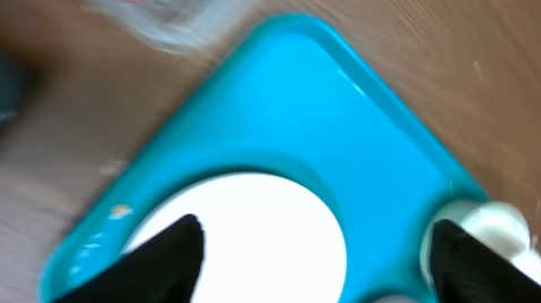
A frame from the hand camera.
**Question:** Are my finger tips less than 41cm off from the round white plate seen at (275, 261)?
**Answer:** Yes.

